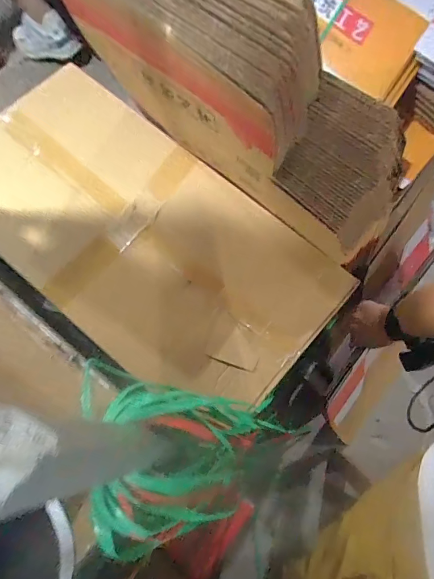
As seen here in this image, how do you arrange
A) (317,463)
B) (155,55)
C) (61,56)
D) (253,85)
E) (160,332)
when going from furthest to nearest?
(61,56), (317,463), (160,332), (155,55), (253,85)

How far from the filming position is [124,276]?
556 mm

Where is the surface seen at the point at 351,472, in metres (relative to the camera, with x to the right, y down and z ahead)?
(0.320, 0.437, 0.793)

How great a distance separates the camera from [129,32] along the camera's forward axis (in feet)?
1.428

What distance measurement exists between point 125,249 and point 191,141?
0.182m

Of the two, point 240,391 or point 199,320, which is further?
point 199,320

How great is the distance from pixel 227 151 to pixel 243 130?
0.209 feet

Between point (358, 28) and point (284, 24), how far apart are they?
0.485 metres

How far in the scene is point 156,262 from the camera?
0.570 m

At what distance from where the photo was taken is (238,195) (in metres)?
0.581

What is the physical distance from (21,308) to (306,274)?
0.372 meters

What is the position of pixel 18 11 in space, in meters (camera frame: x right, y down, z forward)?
(-0.623, -0.868, 1.402)

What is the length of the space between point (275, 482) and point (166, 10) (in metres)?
0.839

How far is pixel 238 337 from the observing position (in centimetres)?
51.3

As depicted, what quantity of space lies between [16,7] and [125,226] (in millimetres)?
1221

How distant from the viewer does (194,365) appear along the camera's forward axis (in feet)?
1.593

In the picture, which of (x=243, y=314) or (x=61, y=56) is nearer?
(x=243, y=314)

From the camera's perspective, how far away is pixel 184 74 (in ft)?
1.396

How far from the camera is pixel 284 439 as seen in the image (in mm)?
850

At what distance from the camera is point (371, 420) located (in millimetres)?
893

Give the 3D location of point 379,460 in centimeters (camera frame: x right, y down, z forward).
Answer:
(43.1, 45.8, 88.8)

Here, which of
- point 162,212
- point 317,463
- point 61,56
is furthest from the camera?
point 61,56
